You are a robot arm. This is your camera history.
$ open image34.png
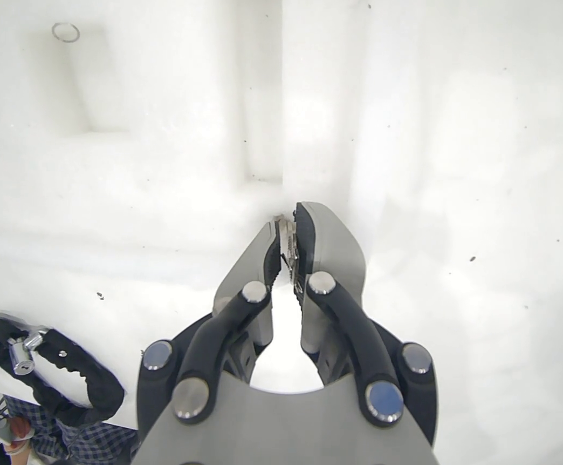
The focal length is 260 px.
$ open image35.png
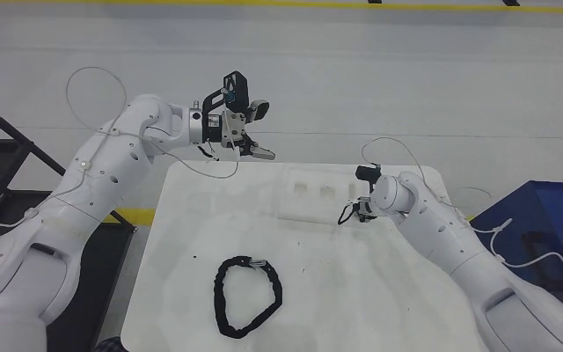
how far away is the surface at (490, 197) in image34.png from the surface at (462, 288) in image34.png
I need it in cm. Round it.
7 cm

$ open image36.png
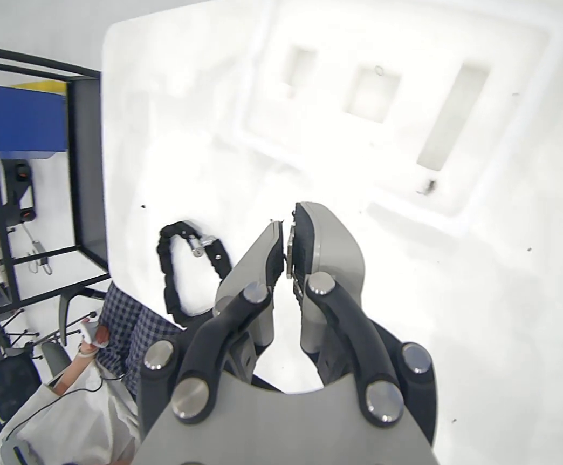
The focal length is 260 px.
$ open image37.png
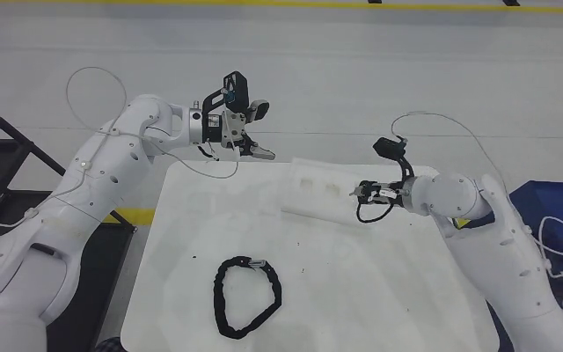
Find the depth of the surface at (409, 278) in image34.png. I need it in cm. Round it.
18 cm

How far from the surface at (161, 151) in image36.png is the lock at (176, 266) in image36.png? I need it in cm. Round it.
23 cm

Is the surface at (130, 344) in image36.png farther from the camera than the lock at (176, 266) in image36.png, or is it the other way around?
The surface at (130, 344) in image36.png

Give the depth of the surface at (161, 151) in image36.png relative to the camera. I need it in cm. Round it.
49 cm

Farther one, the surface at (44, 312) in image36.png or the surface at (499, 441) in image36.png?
The surface at (44, 312) in image36.png

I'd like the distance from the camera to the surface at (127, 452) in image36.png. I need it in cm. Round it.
74 cm

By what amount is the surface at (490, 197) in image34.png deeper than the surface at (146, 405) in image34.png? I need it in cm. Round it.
7 cm

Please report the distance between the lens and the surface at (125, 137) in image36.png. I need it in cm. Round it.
55 cm

